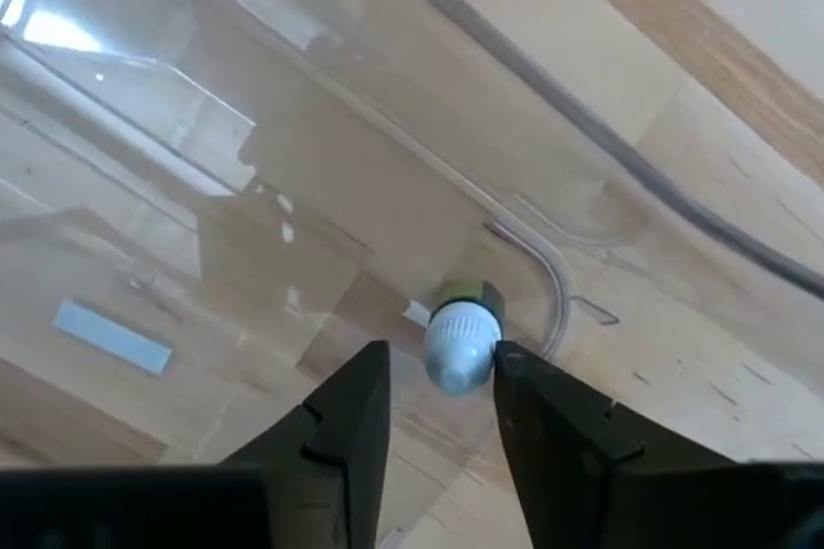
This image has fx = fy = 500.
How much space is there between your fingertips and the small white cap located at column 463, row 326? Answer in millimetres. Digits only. 8
